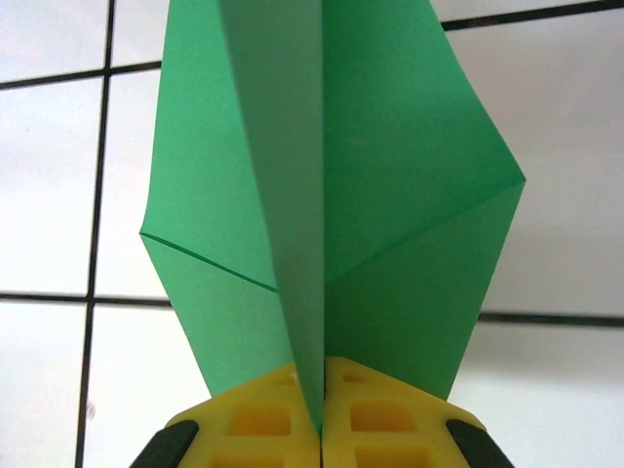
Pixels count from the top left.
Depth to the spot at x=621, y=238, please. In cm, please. 11.6 centimetres
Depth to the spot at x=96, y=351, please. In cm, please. 15.7 centimetres
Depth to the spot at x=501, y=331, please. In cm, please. 12.1 centimetres
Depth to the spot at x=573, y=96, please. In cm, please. 12.3 centimetres
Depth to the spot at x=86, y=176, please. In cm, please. 16.6 centimetres
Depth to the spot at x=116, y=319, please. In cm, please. 15.6 centimetres
